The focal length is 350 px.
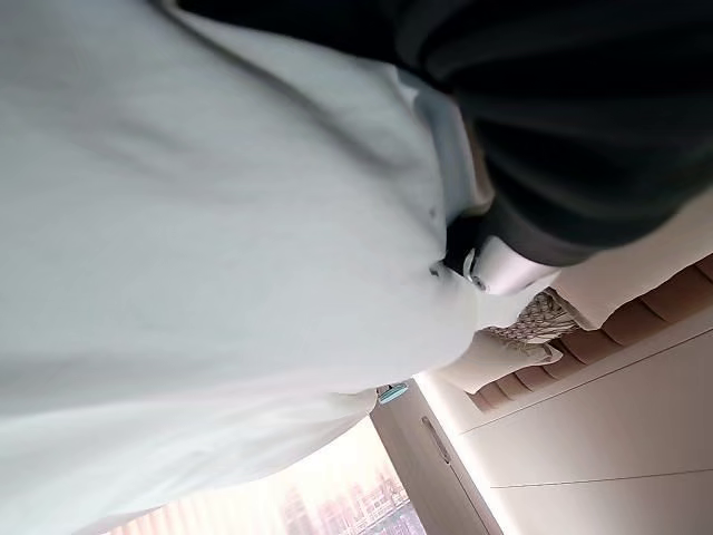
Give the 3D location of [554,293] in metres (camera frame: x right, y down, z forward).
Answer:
(0.538, 0.017, 0.992)

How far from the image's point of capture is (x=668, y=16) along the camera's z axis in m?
0.087

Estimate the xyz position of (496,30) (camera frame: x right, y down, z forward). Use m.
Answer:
(0.042, -0.083, 0.112)

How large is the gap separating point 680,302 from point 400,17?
118.2 centimetres

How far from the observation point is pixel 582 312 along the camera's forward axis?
99.2 centimetres

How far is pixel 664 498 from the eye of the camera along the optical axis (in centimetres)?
108.7

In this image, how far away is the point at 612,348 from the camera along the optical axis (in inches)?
42.19

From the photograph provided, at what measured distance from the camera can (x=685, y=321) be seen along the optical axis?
3.095ft

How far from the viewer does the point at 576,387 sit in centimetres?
118.6

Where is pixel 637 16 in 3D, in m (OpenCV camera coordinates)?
(0.071, -0.071, 0.090)

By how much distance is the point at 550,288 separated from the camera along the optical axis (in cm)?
99.1

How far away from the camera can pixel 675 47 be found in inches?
3.61

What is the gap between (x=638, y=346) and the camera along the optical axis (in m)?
1.023
